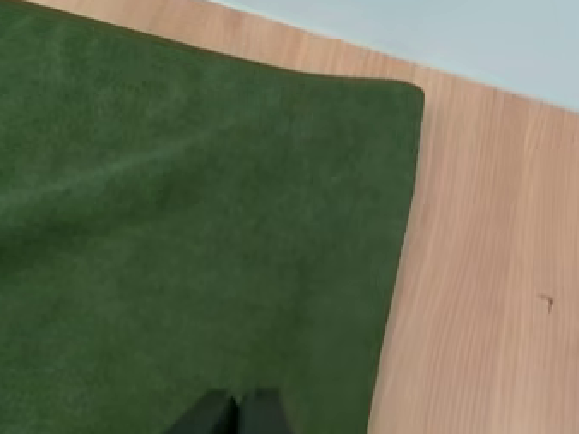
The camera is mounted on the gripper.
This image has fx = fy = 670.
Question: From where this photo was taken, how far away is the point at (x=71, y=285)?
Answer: That's 14 inches.

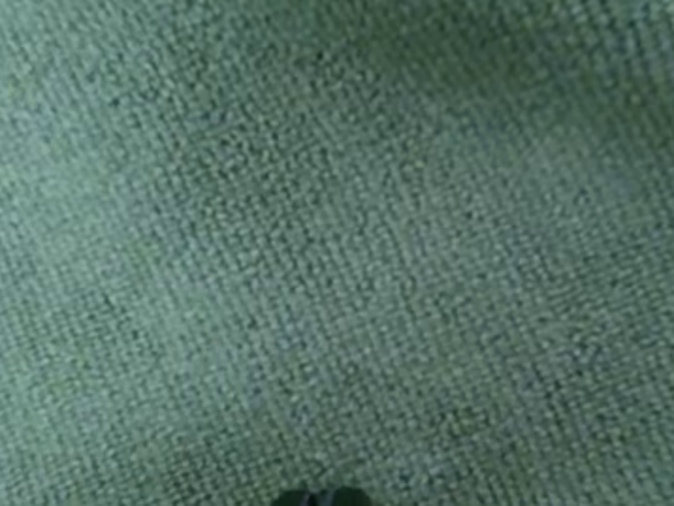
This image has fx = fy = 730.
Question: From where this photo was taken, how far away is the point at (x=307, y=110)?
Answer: That's 5 inches.

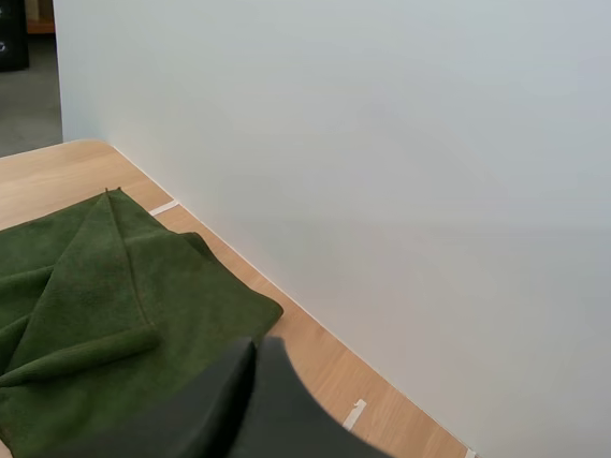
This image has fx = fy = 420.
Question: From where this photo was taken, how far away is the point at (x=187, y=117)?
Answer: That's 25 inches.

